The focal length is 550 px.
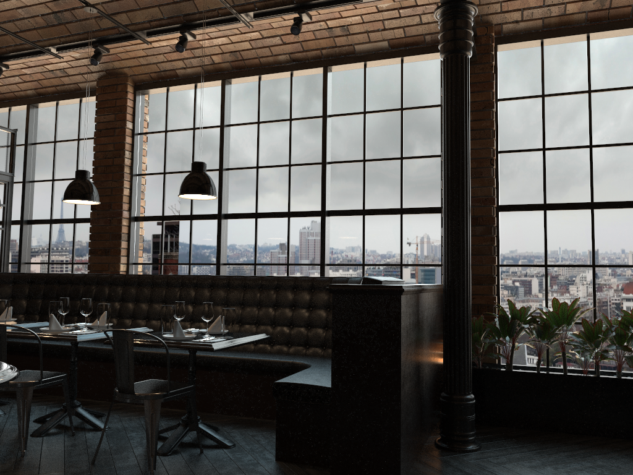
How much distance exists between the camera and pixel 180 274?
5698 mm

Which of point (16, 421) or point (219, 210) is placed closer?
point (16, 421)

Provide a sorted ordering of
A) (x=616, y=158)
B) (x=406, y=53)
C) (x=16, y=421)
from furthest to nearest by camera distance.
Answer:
1. (x=406, y=53)
2. (x=616, y=158)
3. (x=16, y=421)

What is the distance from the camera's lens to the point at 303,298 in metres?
5.14

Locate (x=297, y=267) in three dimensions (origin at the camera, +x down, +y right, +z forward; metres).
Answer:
(0.32, -0.21, 5.83)

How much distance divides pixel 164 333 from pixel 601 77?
438cm

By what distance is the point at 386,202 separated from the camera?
555 cm

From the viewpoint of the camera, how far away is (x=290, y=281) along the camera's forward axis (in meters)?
5.24

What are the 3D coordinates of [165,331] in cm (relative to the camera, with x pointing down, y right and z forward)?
(72, -114, 416)

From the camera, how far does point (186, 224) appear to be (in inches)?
250

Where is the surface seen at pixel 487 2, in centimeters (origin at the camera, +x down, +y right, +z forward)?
(-210, 153, 491)

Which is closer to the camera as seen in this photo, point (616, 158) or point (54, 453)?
point (54, 453)

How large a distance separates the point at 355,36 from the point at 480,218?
2.21 metres

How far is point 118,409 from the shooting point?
4901mm

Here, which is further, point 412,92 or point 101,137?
point 101,137

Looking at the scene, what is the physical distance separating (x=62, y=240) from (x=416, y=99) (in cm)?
471

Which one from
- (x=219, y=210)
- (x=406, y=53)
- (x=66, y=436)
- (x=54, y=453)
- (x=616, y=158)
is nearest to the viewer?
(x=54, y=453)

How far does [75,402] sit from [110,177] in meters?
3.02

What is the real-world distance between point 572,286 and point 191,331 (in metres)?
3.33

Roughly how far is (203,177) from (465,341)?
2.23 m

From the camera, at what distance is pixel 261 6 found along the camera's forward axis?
15.4ft

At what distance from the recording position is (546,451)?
3846 mm

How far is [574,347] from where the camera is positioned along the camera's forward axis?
4552mm
